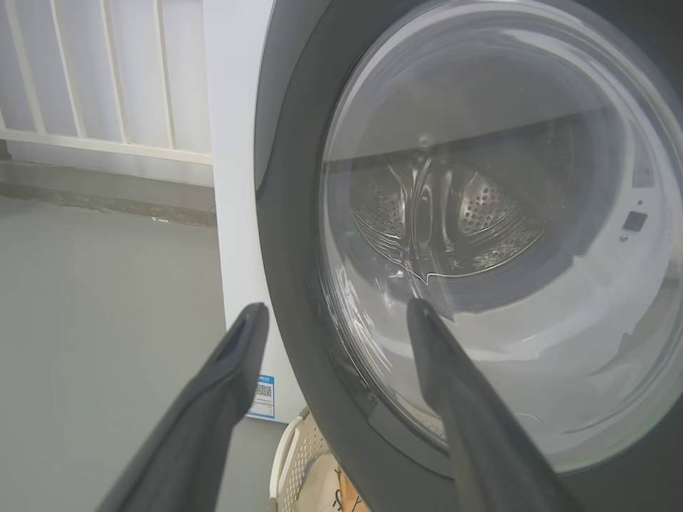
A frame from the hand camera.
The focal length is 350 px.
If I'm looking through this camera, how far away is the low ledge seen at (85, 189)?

The low ledge seen at (85, 189) lies at roughly 123.3 centimeters from the camera.

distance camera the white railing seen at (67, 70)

The depth at the white railing seen at (67, 70) is 105.8 centimeters.

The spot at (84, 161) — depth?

From the lens, the spot at (84, 161) is about 130.4 centimeters away.

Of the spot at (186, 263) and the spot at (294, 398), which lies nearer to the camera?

When the spot at (186, 263) and the spot at (294, 398) are compared by distance to the camera, the closer is the spot at (294, 398).

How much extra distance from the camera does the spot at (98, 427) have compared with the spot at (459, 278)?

The depth gap between the spot at (459, 278) and the farther spot at (98, 427) is 12.9 centimeters.

